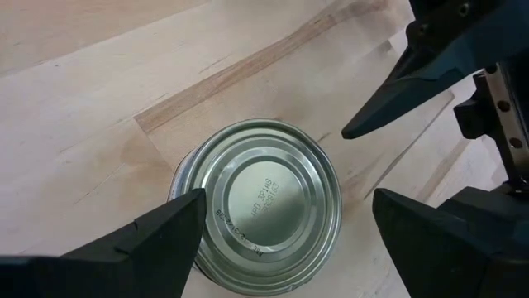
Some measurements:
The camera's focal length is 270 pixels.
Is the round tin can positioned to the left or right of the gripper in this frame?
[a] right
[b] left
[b] left

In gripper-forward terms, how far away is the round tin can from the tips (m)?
0.018 m

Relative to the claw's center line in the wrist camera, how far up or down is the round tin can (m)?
Up: 0.006 m

